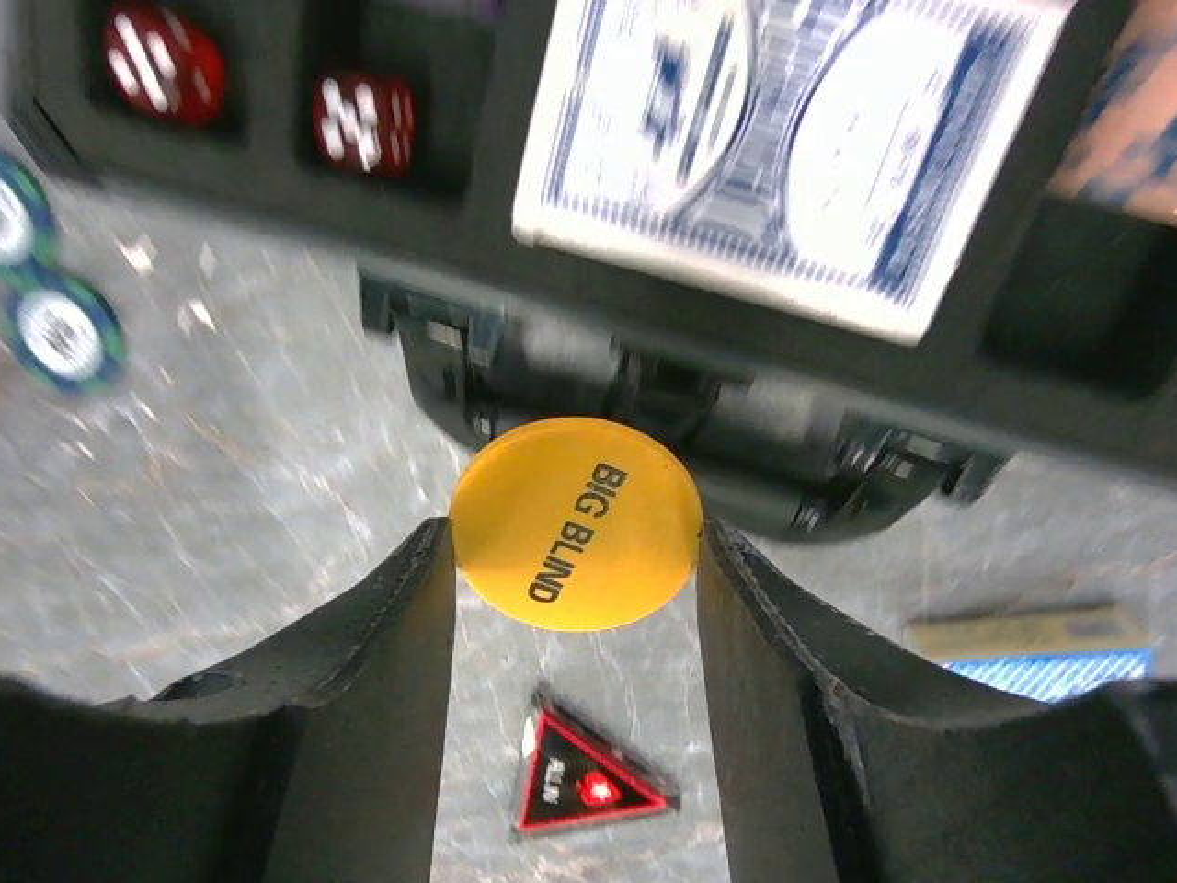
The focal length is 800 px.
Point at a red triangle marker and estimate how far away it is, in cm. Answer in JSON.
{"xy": [589, 786], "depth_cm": 29.3}
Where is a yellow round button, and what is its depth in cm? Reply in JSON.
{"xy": [578, 497], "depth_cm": 14.2}
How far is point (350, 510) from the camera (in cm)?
27.0
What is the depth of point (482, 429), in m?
0.22
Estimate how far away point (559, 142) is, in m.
0.16
